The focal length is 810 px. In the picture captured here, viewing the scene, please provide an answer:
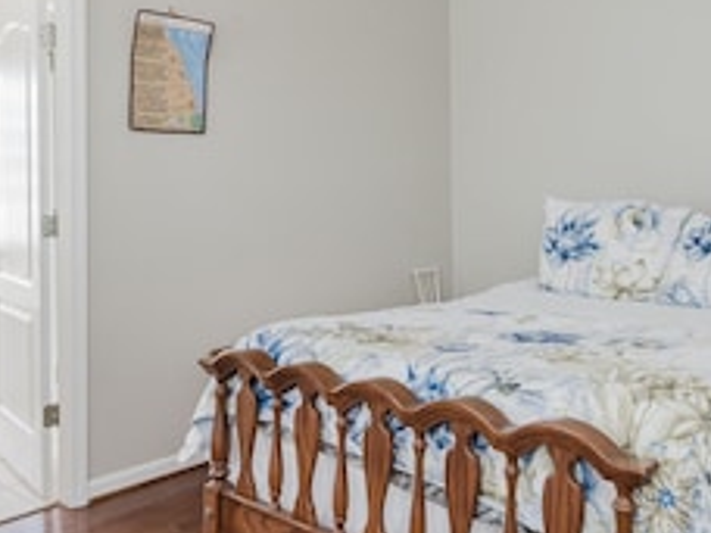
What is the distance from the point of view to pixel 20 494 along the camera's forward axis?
12.2ft

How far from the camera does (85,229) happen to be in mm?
3439

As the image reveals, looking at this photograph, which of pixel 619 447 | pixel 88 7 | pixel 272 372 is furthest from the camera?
pixel 88 7

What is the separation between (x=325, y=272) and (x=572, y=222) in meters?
1.34

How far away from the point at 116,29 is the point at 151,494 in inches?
74.8

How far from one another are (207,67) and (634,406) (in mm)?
2626

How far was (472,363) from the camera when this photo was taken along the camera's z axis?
2109 millimetres

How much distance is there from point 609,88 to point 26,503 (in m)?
3.19

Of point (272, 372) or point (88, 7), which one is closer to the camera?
point (272, 372)

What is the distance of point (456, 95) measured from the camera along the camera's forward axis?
4794mm

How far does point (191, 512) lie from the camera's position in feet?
11.1

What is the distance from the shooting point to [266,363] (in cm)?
249

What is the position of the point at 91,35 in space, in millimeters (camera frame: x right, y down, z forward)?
(-1013, -941, 3376)

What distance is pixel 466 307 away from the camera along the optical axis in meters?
3.20

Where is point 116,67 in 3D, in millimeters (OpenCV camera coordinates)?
(-934, -835, 3449)

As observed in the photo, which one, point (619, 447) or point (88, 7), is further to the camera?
point (88, 7)

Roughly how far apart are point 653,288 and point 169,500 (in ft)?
6.96

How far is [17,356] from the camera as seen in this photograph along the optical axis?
12.6 ft

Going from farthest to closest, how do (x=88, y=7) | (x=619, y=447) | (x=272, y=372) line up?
1. (x=88, y=7)
2. (x=272, y=372)
3. (x=619, y=447)

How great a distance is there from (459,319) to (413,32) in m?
2.31

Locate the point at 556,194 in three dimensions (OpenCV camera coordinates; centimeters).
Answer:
(113, -40, 430)

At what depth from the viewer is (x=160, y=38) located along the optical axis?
11.6ft
